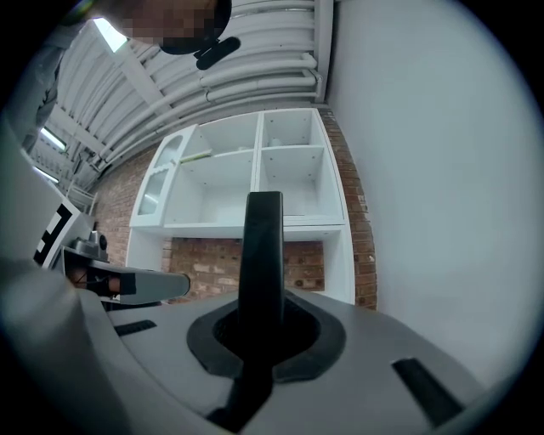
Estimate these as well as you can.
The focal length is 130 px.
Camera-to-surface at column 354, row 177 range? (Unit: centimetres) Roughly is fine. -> 76 cm
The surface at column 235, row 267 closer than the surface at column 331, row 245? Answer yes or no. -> No
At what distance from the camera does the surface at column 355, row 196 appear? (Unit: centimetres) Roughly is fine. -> 72 cm
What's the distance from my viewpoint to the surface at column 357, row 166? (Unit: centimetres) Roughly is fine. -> 76 cm
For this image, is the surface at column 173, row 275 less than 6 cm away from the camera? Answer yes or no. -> No
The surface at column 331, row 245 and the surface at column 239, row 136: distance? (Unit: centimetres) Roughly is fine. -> 81 cm
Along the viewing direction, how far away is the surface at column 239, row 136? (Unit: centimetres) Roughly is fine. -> 71 cm
